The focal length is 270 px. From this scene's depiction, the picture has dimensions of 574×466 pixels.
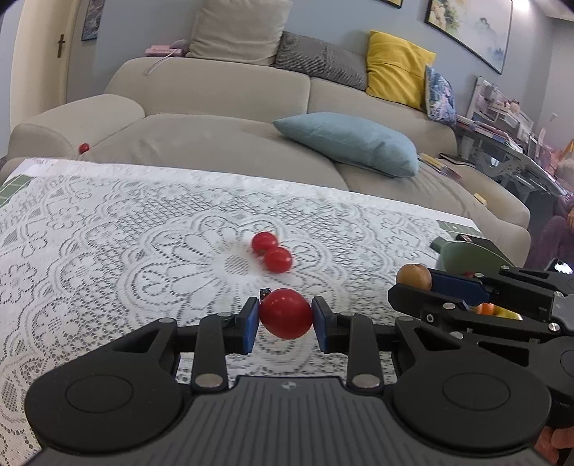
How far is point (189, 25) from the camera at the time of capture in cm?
96.5

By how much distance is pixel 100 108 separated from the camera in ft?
2.318

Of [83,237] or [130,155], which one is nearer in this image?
[83,237]

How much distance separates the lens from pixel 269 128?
868 millimetres

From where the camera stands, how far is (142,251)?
275mm

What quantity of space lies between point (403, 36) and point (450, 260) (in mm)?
1549

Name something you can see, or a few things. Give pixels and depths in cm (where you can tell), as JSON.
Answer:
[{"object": "lace tablecloth", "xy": [107, 233]}, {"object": "sofa", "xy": [215, 143], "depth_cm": 64.4}, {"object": "stray tomato", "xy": [83, 147], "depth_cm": 54.3}, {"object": "red cherry tomato", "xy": [285, 313], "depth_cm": 13.8}]

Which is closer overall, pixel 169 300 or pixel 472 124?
pixel 169 300

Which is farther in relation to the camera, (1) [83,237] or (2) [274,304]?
(1) [83,237]

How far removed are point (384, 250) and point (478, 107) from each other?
1.787m

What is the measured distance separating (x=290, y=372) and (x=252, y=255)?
15.4cm

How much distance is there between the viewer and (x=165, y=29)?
37.42 inches

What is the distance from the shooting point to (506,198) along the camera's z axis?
91.7 centimetres

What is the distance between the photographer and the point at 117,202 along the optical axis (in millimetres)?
348

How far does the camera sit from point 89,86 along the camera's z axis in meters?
1.011

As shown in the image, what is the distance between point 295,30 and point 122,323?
1.471 meters

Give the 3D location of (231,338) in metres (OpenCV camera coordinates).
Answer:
(-0.022, 0.038, 0.097)

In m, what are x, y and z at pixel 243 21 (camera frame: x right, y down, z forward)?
(-0.213, -1.038, 0.946)
